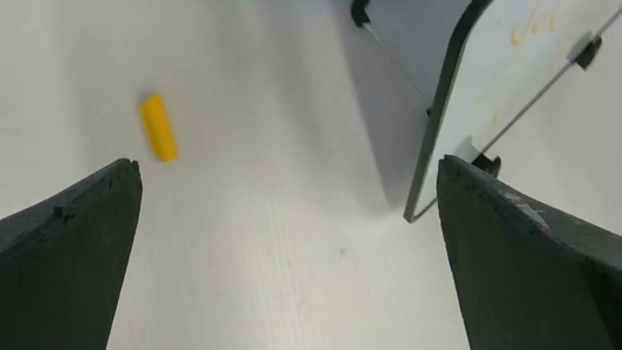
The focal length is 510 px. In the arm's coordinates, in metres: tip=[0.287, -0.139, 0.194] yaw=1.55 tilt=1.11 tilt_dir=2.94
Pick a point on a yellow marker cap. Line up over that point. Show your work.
Yellow marker cap: pixel (155, 114)
Spot straight below the gripper: (188, 188)
Offset right in the picture ≈ -0.023 m
Offset up in the picture ≈ 0.045 m
Picture right, in the arm's axes = (cos(yaw), sin(yaw)) = (cos(1.55), sin(1.55)) = (0.021, 1.000)
Picture up, in the arm's axes = (-sin(yaw), cos(yaw)) = (-1.000, 0.021)
Move = offset right * picture right + offset up * picture up = -0.023 * (0.021, 1.000) + 0.045 * (-1.000, 0.021) = (-0.045, -0.022) m
Goal = tip + move = (0.287, -0.139) + (-0.045, -0.022) = (0.242, -0.161) m
Length of the move = sqrt((-0.045)^2 + (-0.022)^2) = 0.050 m
Lined up before the move (within 0.02 m)? 0.050 >= 0.02, so no
